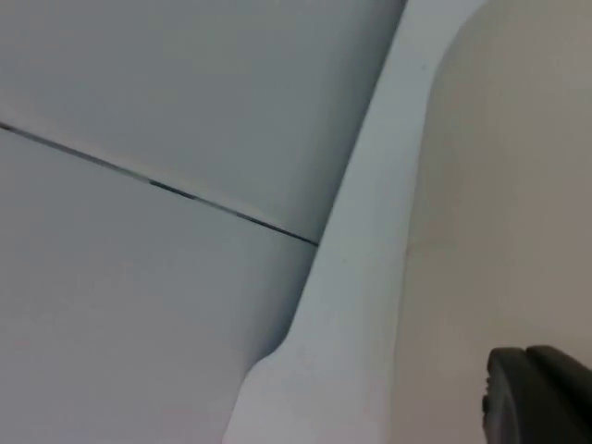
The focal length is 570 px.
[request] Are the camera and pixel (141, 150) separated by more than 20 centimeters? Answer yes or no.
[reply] yes
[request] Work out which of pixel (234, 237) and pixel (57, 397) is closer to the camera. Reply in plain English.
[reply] Of the two, pixel (234, 237) and pixel (57, 397), the one nearest the camera is pixel (57, 397).
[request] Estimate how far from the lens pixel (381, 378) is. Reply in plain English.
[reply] Pixel (381, 378) has a depth from the camera of 44.9 centimeters.
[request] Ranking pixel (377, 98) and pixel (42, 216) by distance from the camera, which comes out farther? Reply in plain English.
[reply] As for pixel (377, 98) and pixel (42, 216), the farther away is pixel (377, 98).
